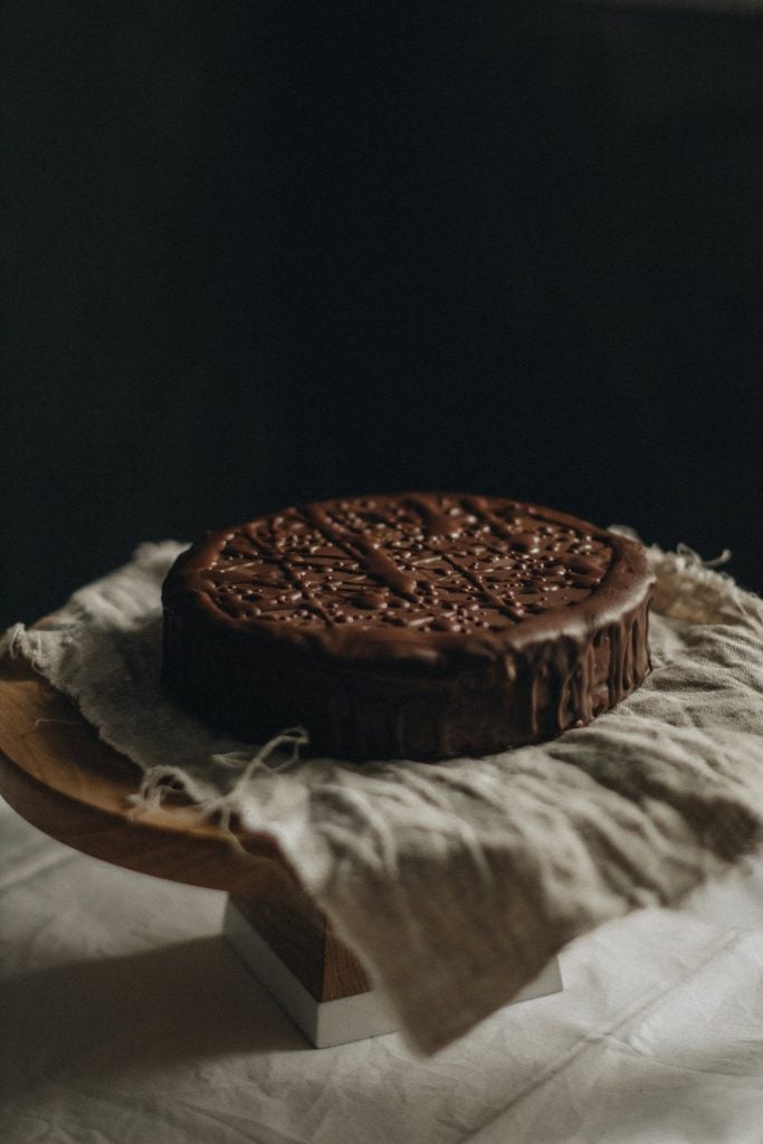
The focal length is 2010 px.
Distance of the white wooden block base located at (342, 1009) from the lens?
~34.6 in
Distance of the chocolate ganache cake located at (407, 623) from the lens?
~32.3 in
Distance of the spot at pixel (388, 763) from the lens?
~31.8 in
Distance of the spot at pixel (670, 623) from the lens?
~37.4 in
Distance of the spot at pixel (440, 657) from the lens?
~31.4 in
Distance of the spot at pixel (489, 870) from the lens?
~29.7 in
